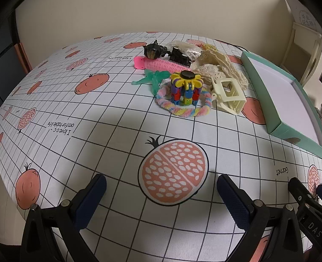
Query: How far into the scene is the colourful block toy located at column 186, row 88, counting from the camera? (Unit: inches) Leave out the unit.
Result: 5.3
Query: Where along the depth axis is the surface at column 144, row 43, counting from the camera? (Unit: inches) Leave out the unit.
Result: 13.3
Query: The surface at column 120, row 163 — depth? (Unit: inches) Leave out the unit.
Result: 4.7
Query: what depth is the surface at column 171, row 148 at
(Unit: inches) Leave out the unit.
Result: 5.1
